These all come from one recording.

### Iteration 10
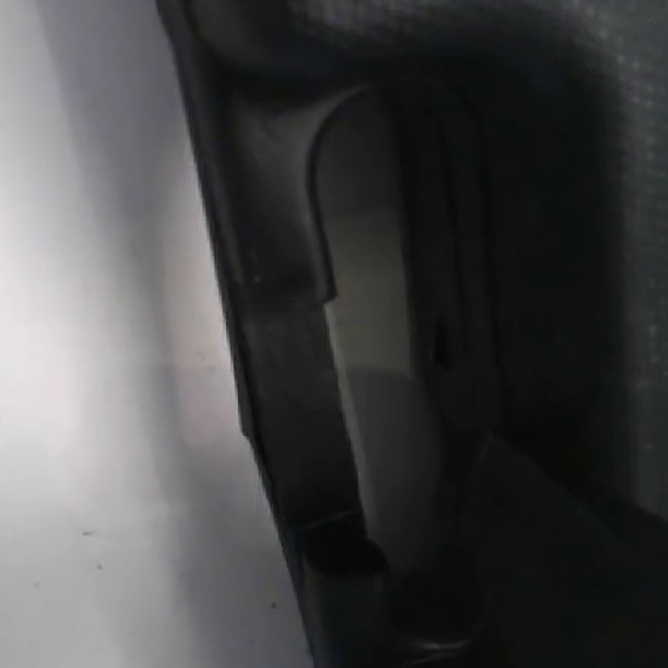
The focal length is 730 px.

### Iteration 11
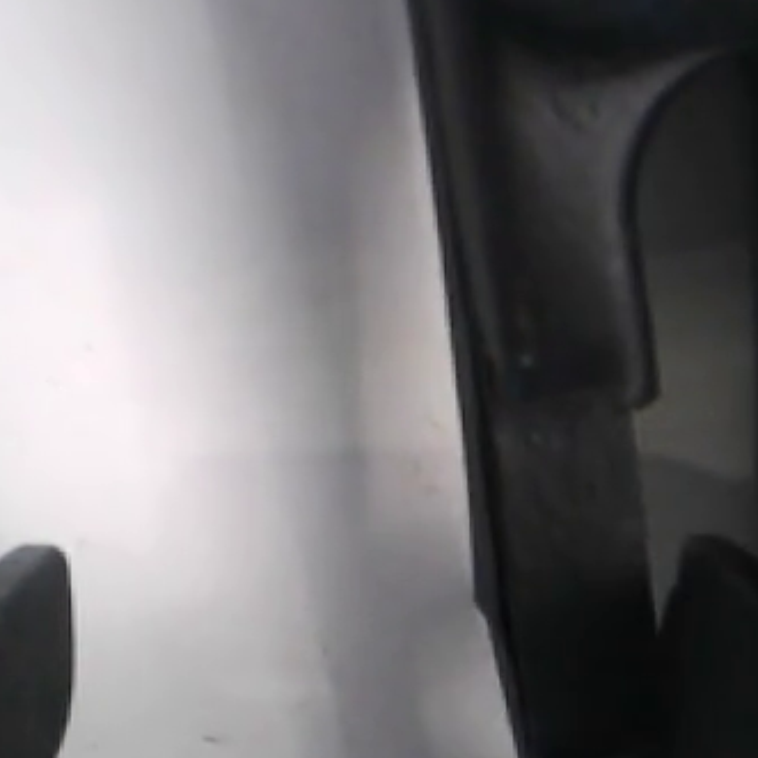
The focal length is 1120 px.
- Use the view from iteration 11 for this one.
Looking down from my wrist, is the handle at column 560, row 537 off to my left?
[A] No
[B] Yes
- A
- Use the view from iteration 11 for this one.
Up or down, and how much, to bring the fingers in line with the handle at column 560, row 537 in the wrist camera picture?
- Up: 2 centimeters
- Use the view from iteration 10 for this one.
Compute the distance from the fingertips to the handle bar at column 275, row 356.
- 3 centimeters
